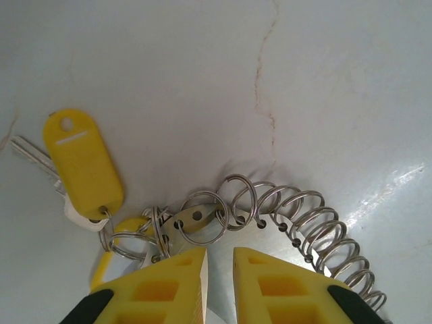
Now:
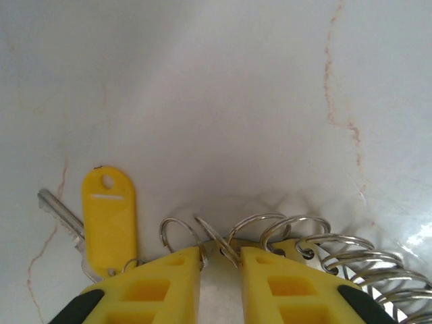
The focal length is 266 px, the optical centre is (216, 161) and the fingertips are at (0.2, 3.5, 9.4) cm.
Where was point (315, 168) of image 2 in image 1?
[242, 144]
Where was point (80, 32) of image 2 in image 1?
out of view
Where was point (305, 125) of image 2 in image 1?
[238, 111]
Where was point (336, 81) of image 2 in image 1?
[263, 82]
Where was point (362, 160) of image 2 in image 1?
[275, 142]
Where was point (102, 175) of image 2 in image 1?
[59, 120]
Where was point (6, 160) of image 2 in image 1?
out of view
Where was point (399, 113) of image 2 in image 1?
[302, 112]
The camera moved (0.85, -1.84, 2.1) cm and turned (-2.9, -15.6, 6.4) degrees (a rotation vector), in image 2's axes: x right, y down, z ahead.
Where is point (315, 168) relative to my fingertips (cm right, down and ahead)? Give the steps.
Same point in image 1: (242, 144)
Lens distortion: small
Corrected for the turn = (242, 144) rotated by (2.9, 15.6, -6.4) degrees = (316, 122)
Parallax in y = 122 - 168 = -46 px
Pixels from centre = 122 - 161 = -39 px
Depth = (focal length * move down - pixels from centre * move ahead) / parallax = (266 * (-1.84) - (-39) * 2.1) / (-46) = (-489.44 - (-81.9)) / (-46) = -407.54 / (-46) = 8.9 cm
Right of the camera = (x - centre x) * depth / focal length = (315 - 216) * 8.9 / 266 = 3.3 cm
Down from the camera = (y - centre y) * depth / focal length = (168 - 161) * 8.9 / 266 = 0.2 cm
From the fingertips = (right, down, depth) - fingertips = (3.3, 0.2, 8.9) - (0.2, 3.5, 9.4) = (3.1, -3.3, -0.5) cm
Is that point where the fingertips would close? no
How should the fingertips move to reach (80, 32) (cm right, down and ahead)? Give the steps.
Same point in image 1: out of view, so can't triangulate
Estimated depth: about 9.4 cm
Right of the camera = (x - centre x) * depth / focal length = (80 - 216) * 9.4 / 266 = -4.8 cm
Down from the camera = (y - centre y) * depth / focal length = (32 - 161) * 9.4 / 266 = -4.6 cm
From the fingertips = (right, down, depth) - fingertips = (-4.8, -4.6, 9.4) - (0.2, 3.5, 9.4) = (-5.0, -8.1, 0.0) cm
Is that point where the fingertips would close? no
